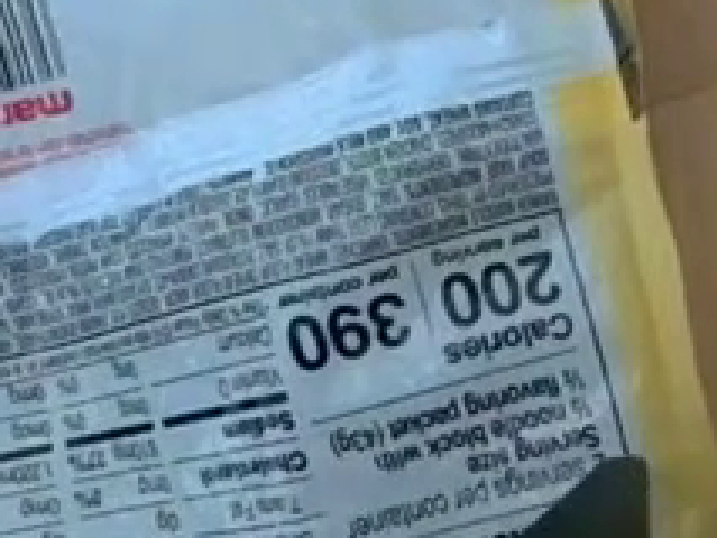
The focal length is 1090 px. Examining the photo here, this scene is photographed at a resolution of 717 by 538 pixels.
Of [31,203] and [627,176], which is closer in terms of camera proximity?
[627,176]

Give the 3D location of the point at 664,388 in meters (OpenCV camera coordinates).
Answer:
(0.030, 0.012, 0.105)

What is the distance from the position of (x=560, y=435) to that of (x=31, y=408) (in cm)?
6.0

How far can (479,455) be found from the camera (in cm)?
10.6

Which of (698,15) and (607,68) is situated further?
(698,15)

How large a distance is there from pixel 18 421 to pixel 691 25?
0.294 ft

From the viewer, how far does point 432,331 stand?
10.7 centimetres

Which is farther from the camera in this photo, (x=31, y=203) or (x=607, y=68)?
(x=31, y=203)

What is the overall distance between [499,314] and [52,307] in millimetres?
50

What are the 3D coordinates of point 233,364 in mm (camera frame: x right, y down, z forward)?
(-12, 10, 115)

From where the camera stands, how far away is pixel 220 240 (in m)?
0.116

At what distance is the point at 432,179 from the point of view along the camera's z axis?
10.8 cm

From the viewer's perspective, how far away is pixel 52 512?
0.426 ft

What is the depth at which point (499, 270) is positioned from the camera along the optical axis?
0.106 metres

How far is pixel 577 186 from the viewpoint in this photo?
0.106m

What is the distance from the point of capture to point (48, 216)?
0.416 feet

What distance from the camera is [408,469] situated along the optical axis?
0.109 meters

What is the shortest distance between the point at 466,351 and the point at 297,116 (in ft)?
0.096

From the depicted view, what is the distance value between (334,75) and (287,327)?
26 mm

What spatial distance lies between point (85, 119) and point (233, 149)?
1.8 centimetres

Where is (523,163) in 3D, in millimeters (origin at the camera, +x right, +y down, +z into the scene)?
(16, -10, 106)
